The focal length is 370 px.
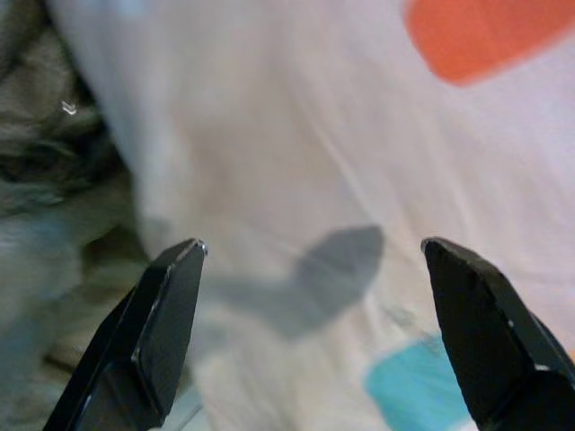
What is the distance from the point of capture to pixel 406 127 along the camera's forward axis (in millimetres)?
116

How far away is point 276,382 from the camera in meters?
0.155

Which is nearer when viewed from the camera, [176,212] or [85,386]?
[85,386]

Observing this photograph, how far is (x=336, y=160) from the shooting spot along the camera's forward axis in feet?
0.399

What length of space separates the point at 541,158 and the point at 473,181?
0.022 m

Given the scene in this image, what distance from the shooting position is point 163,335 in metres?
0.078

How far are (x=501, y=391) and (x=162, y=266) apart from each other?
0.076m

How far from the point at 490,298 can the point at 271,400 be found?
0.113m

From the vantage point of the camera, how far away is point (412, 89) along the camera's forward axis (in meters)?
0.111

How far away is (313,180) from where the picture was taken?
0.126 m

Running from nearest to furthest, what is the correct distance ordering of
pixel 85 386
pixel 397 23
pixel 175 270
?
1. pixel 85 386
2. pixel 175 270
3. pixel 397 23

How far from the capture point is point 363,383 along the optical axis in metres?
0.147

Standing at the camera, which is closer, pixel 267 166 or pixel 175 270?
pixel 175 270

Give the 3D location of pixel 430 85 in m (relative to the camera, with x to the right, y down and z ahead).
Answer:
(0.042, -0.038, 0.111)

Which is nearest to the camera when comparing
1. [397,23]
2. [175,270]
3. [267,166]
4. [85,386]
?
[85,386]

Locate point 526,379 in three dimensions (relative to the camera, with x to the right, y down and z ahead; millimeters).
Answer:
(42, 30, 66)

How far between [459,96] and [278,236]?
7.4 centimetres

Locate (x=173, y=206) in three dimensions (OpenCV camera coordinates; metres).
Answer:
(-0.046, -0.002, 0.143)

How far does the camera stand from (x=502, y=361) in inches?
2.83

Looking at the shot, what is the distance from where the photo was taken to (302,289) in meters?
0.141

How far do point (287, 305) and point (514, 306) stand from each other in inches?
3.32

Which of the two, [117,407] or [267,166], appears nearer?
[117,407]
